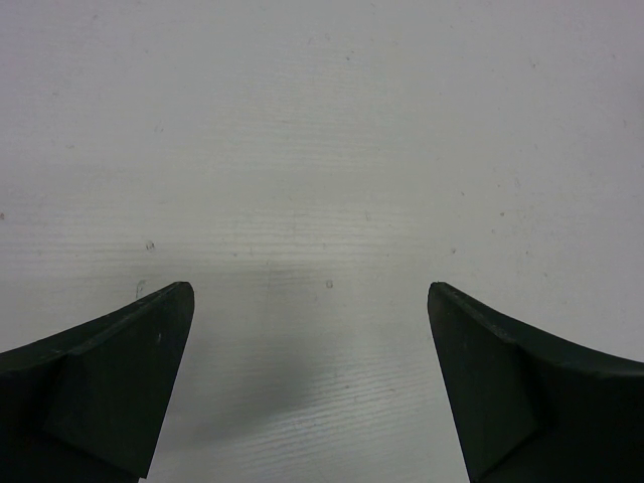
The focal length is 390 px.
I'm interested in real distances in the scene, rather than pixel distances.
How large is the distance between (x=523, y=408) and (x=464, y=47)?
0.885ft

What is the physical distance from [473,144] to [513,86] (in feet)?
0.227

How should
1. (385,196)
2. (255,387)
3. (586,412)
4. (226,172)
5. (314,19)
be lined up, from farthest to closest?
(314,19) > (385,196) > (226,172) > (255,387) > (586,412)

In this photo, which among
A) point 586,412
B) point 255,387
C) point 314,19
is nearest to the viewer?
point 586,412

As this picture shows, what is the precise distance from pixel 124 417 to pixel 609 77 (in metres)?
0.404

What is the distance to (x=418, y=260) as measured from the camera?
0.724 feet

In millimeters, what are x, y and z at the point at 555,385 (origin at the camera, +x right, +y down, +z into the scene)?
(40, 25, 69)

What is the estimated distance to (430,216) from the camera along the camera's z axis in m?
0.230

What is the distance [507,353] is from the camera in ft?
0.281

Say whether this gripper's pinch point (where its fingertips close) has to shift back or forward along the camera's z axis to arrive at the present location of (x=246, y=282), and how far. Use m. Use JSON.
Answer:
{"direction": "forward", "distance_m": 0.043}

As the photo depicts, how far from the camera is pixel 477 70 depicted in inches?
10.81

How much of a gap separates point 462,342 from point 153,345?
0.091 m

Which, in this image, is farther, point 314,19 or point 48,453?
point 314,19

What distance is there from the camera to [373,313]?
0.206 metres

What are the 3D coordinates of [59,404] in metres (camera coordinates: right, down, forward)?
(-0.052, 0.031, 0.075)

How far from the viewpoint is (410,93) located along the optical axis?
25.1 centimetres

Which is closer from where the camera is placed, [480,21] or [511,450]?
[511,450]

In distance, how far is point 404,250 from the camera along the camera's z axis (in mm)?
220

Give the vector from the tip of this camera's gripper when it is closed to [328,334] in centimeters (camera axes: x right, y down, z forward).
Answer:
(0.8, 2.0, 4.8)

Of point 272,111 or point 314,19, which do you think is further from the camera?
point 314,19

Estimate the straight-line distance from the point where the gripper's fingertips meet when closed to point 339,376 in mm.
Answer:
62

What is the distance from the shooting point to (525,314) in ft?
0.769

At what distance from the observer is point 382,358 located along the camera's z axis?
20.2cm

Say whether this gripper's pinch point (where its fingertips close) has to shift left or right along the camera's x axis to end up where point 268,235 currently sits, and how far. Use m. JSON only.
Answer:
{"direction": "left", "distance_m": 0.023}

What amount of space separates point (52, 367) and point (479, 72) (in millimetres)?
295

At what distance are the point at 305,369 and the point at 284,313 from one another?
1.14 inches

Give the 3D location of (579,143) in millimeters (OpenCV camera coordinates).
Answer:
(186, -75, 287)
